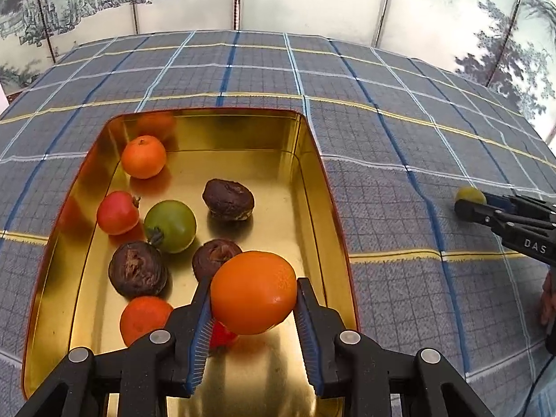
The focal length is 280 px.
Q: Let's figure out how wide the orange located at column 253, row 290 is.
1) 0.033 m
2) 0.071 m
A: 1
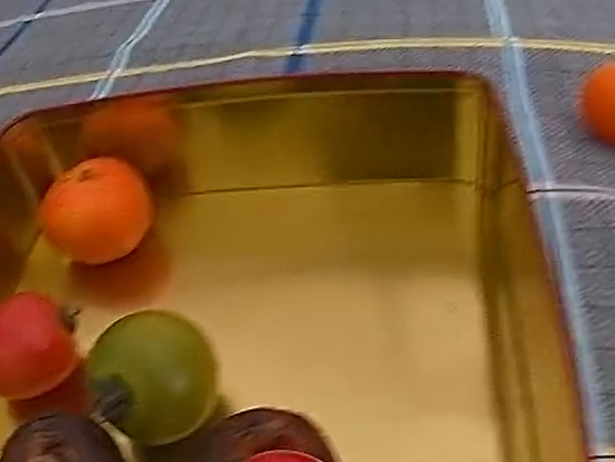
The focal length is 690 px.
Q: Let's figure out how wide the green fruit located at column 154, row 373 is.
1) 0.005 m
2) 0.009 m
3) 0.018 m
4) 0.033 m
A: 4
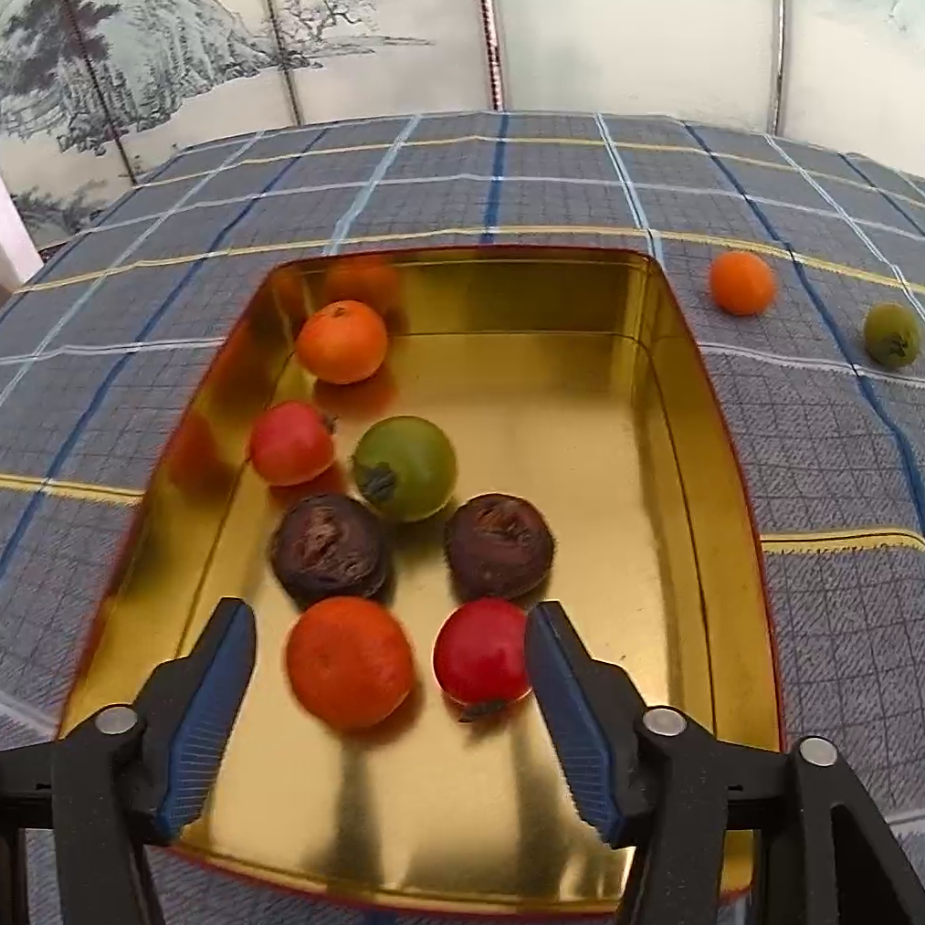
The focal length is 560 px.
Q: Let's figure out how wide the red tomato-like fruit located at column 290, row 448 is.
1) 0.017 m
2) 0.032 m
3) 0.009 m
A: 2
